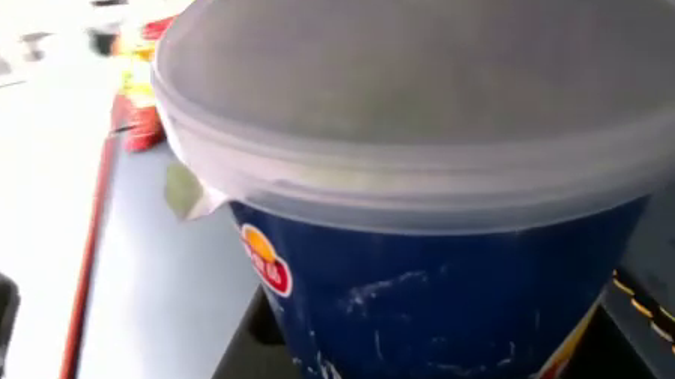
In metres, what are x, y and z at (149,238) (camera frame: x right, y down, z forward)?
(-0.145, 0.039, 0.392)

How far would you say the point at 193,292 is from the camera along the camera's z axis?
346 mm

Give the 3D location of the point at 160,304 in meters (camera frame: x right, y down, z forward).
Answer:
(-0.120, 0.079, 0.341)

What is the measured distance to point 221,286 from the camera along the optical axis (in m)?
0.347

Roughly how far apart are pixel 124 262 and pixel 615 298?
0.332 meters

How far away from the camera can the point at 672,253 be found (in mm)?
206

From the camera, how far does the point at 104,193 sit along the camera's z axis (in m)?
0.442

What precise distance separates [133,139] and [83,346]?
0.772 feet

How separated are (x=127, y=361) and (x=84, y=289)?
79mm

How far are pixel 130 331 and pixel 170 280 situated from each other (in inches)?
1.74

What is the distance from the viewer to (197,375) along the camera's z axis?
295 millimetres

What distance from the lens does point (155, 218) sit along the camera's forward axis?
410 mm

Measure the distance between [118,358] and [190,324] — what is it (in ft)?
0.153

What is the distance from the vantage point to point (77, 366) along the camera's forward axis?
0.311m

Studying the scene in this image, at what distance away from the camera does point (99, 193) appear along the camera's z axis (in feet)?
1.453

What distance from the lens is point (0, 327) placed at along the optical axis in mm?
484

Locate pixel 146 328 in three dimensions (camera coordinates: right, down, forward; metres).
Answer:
(-0.124, 0.092, 0.327)
